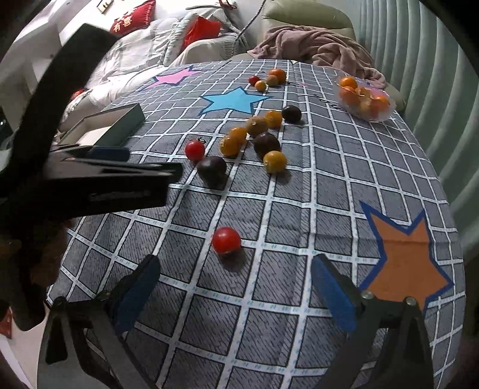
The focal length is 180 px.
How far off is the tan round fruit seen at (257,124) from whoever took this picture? Roughly 0.189 m
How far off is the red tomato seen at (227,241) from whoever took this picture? Roughly 0.119 m
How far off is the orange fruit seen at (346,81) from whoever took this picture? Roughly 0.231 m
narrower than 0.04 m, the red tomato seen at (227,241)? Yes
